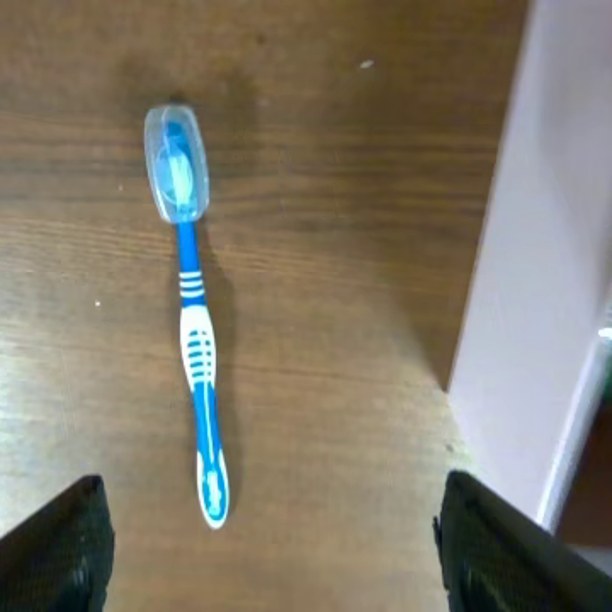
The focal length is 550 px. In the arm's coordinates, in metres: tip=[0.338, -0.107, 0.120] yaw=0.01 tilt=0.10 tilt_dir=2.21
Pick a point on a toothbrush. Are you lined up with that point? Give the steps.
Toothbrush: pixel (170, 135)
Where the gripper would land: (298, 271)
Error right in the image: about -0.041 m
Error up in the image: about 0.052 m
Image right, in the arm's axes = (cos(yaw), sin(yaw)) = (cos(0.01), sin(0.01)) = (1.000, 0.010)
Image up, in the arm's axes = (-sin(yaw), cos(yaw)) = (-0.010, 1.000)
Move = error right * image right + error up * image up = -0.041 * (1.000, 0.010) + 0.052 * (-0.010, 1.000) = (-0.042, 0.052) m
New position = tip + move = (0.338, -0.107) + (-0.042, 0.052) = (0.296, -0.055) m
Distance to move = sqrt((-0.042)^2 + 0.052^2) = 0.067 m
Lined up (within 0.02 m)? 0.067 >= 0.02, so no
